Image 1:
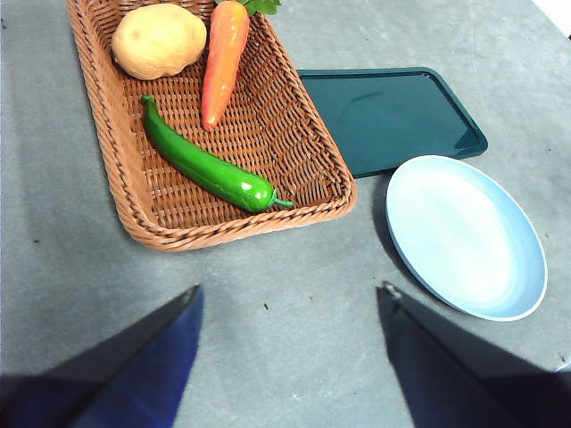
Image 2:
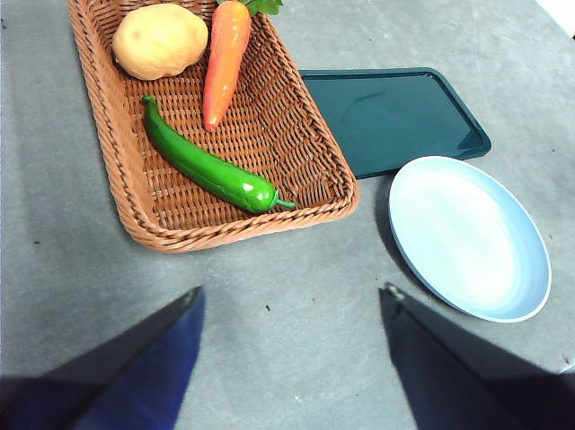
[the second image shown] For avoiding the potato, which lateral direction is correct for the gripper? right
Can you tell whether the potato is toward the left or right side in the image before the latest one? left
